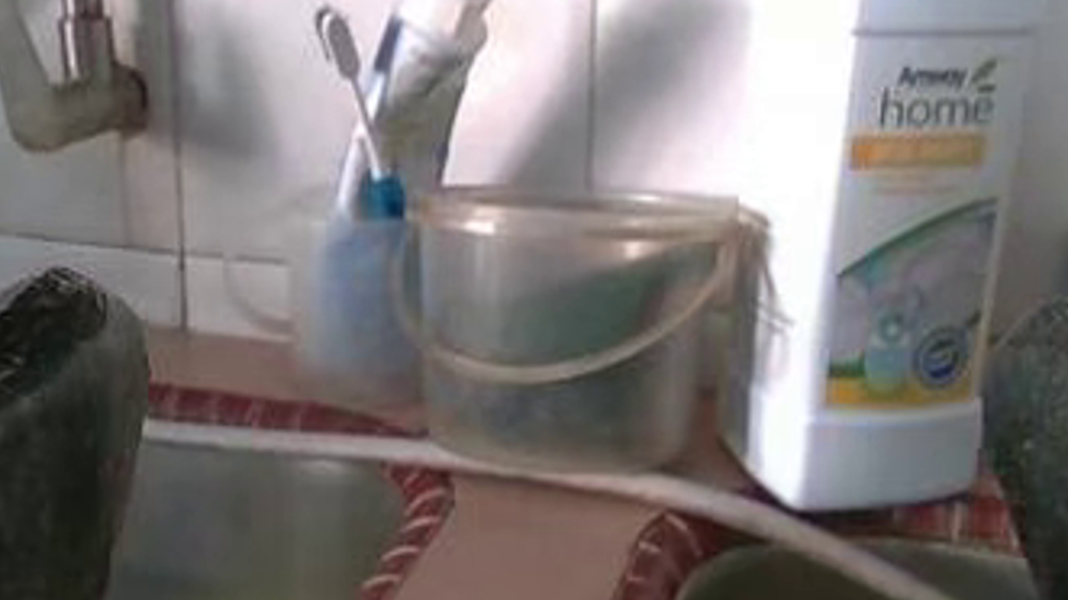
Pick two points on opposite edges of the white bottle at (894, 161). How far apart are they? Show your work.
Actual size: about 8.4 cm
Edges: (747, 140), (1009, 178)
Apparent size = sqrt((1009 - 747)^2 + (178 - 140)^2) = 265 px
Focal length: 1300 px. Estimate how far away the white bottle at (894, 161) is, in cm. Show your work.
Distance from the camera = focal length * actual size / apparent size = 1300 * 8.4 / 265 = 41.2 cm
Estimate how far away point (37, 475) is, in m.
0.077
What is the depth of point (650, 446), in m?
0.439
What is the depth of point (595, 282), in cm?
41.9
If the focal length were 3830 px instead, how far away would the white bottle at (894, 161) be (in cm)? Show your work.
Distance from the camera = focal length * actual size / apparent size = 3830 * 8.4 / 265 = 121.4 cm
